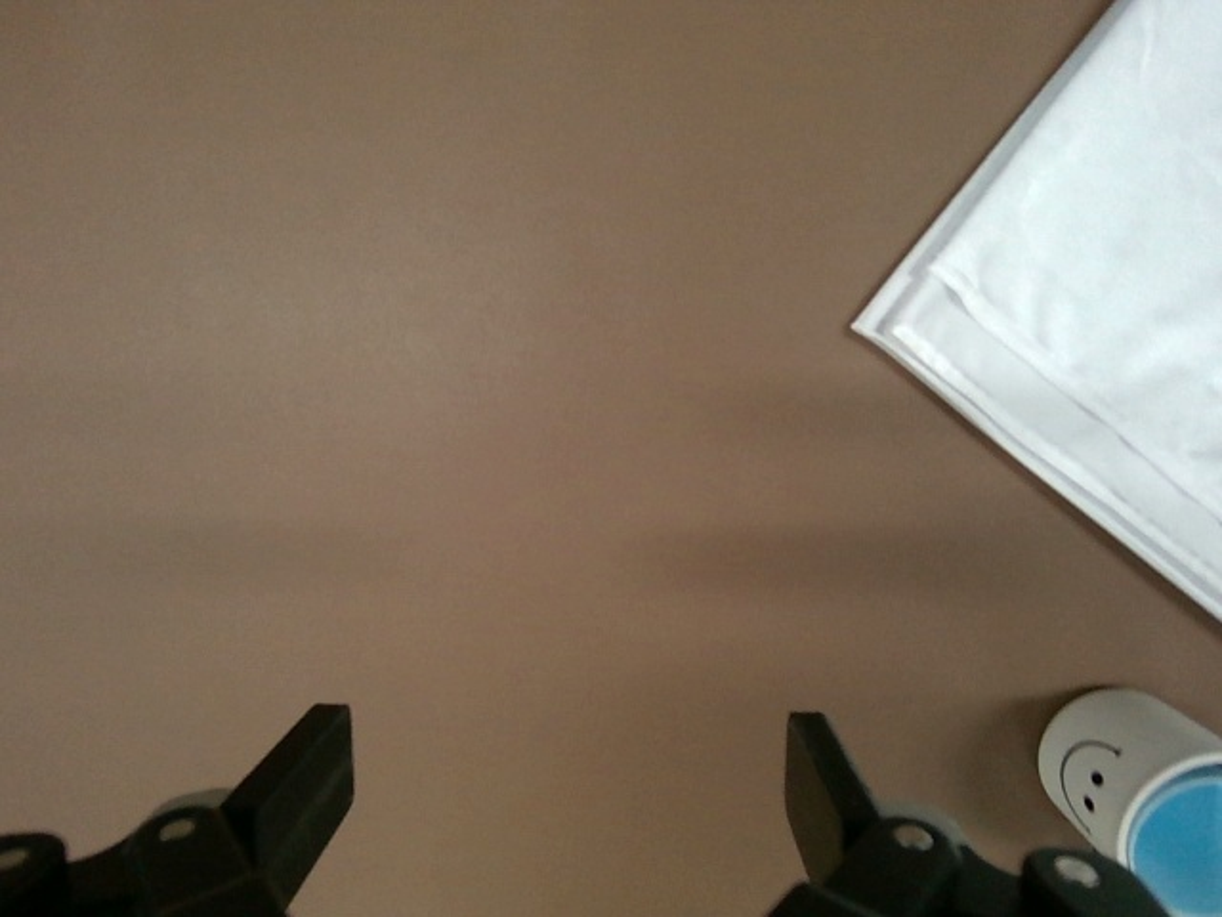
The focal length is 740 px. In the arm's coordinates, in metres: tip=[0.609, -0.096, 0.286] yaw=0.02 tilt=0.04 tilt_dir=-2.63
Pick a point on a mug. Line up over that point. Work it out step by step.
Mug: pixel (1104, 753)
Going straight down, the gripper lands at: (618, 519)
Error right in the image: about 0.264 m
Error up in the image: about -0.124 m
Image right, in the arm's axes = (cos(yaw), sin(yaw)) = (cos(0.02), sin(0.02)) = (1.000, 0.020)
Image up, in the arm's axes = (-sin(yaw), cos(yaw)) = (-0.020, 1.000)
Move = error right * image right + error up * image up = 0.264 * (1.000, 0.020) + (-0.124) * (-0.020, 1.000) = (0.266, -0.119) m
Goal = tip + move = (0.609, -0.096) + (0.266, -0.119) = (0.875, -0.215) m
Length of the move = sqrt(0.266^2 + (-0.119)^2) = 0.291 m
Lined up already (within 0.02 m)? 0.291 >= 0.02, so no
